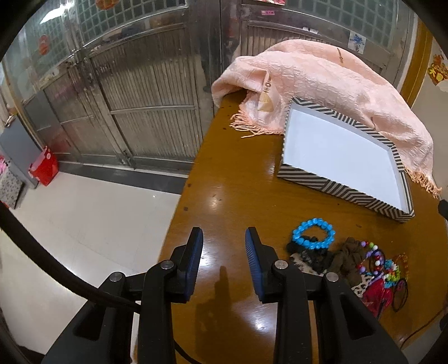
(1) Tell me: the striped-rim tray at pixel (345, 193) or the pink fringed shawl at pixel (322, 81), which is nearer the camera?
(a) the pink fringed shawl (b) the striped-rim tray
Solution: b
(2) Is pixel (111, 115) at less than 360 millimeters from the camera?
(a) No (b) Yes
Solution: a
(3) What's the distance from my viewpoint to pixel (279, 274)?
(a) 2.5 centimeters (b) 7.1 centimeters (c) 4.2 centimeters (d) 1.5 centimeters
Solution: b
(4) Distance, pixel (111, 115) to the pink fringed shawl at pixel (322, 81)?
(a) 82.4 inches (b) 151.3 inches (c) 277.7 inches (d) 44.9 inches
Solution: d
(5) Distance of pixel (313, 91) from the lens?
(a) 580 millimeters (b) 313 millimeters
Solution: b
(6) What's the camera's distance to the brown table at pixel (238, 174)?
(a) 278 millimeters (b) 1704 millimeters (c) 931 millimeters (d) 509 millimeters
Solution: a
